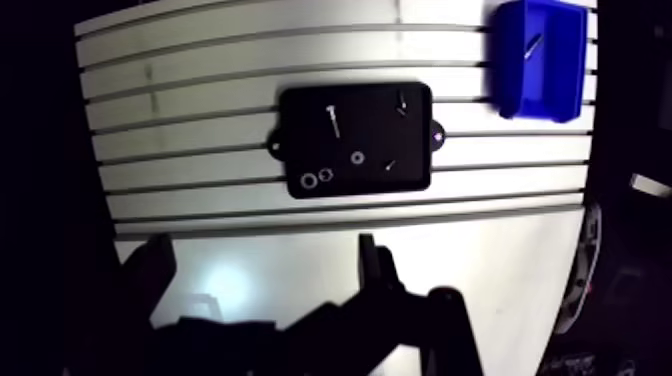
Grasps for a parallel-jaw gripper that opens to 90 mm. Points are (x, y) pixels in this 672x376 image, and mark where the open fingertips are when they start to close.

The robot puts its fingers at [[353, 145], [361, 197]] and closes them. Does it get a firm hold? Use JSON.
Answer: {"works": true}

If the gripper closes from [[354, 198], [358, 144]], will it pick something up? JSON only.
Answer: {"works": true}

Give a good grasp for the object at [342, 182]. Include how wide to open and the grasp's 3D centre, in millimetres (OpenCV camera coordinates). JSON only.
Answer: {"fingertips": [[357, 198], [358, 143]], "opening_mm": 81, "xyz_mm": [36, -37, 533]}

